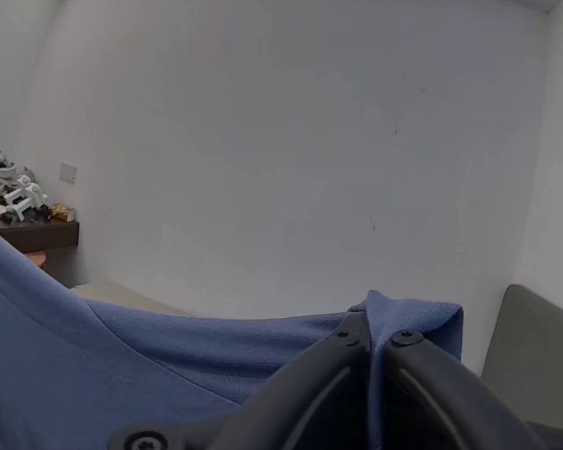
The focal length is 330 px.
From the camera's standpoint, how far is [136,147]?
1636mm

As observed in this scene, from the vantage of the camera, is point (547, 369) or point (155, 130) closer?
point (547, 369)

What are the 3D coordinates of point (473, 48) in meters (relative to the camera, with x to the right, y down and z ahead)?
(0.831, -0.802, 1.136)

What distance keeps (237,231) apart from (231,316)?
16.23 inches

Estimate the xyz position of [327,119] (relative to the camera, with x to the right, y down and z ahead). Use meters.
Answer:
(0.187, -0.455, 1.350)

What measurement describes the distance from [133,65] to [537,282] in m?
2.253

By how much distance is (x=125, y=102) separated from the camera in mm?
1649

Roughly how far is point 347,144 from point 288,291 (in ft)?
2.277

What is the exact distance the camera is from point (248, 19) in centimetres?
142.1

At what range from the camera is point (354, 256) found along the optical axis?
1.368 metres

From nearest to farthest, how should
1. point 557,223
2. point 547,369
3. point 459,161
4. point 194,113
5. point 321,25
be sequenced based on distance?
point 547,369
point 557,223
point 459,161
point 321,25
point 194,113

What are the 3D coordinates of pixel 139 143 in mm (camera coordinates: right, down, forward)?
(-771, -390, 1630)

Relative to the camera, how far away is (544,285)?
92.9cm

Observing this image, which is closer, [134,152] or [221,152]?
[221,152]

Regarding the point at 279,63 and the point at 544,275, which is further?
the point at 279,63

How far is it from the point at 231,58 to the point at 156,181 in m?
0.701

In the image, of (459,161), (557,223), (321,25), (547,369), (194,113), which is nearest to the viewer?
(547,369)

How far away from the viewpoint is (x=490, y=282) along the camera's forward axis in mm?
1211

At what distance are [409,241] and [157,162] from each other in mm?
1268

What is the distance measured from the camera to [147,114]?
5.273ft

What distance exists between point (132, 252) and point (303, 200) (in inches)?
38.60

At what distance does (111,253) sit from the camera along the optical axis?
68.30 inches

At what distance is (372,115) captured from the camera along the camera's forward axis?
1296 millimetres
